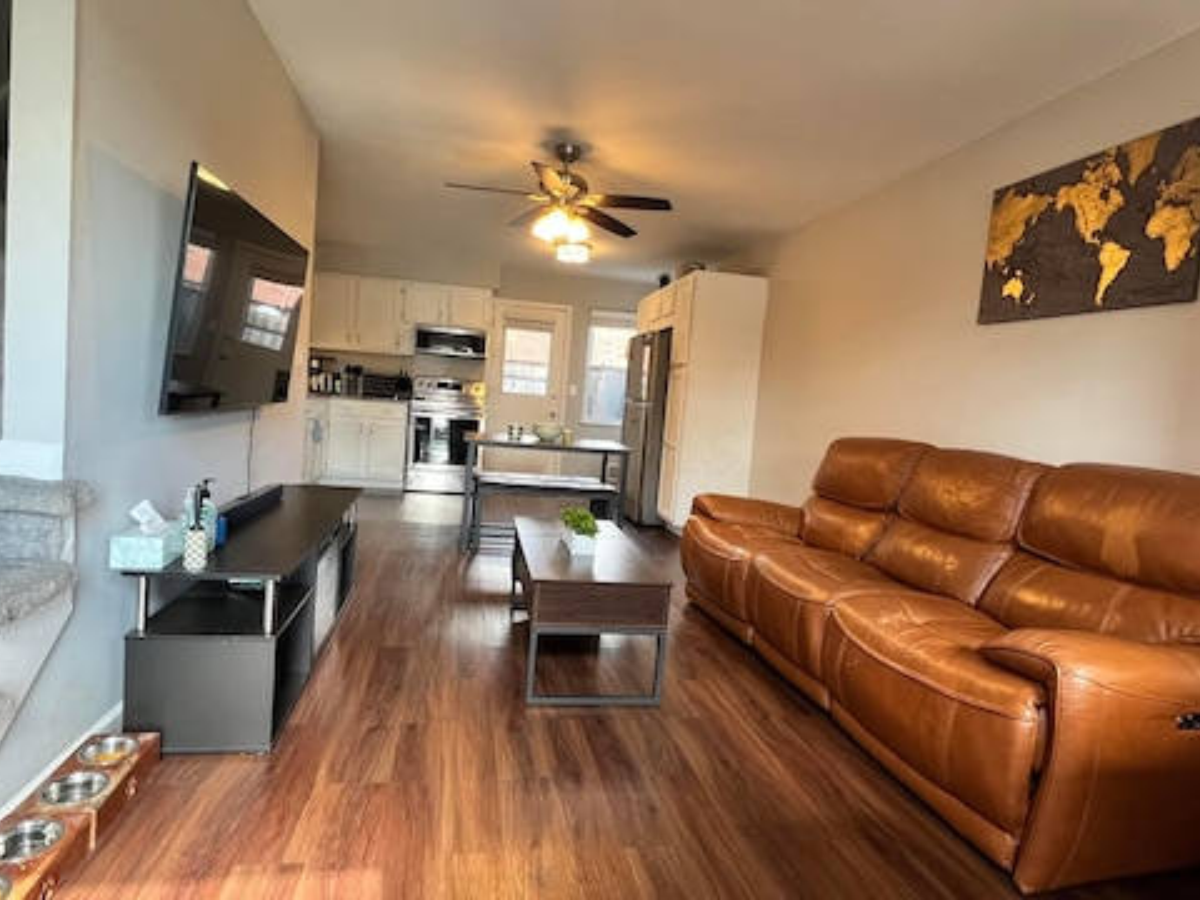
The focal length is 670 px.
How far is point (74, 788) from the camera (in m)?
1.66
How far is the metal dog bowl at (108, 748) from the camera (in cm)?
183.3
